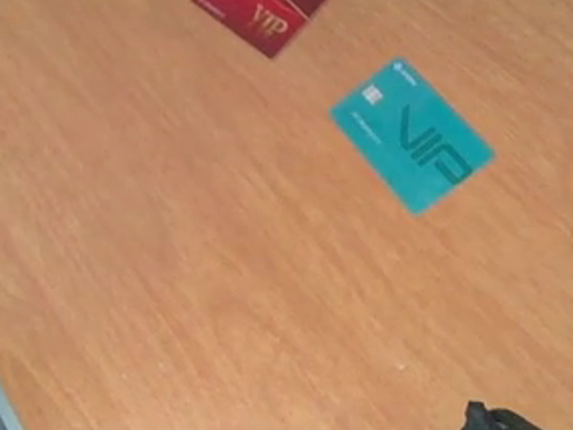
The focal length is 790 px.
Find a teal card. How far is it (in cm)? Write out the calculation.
Position in the image: (395, 117)
Endpoints: (375, 165), (447, 104)
Size in the image = √((447 − 375)² + (165 − 104)²) = 94 px
Physical size ≈ 5.2 cm
Depth = focal length × physical size / size in the image = 790 × 5.2 / 94 = 43.7 cm
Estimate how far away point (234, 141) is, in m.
0.493
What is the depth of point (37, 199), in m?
0.546
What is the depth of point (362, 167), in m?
0.449
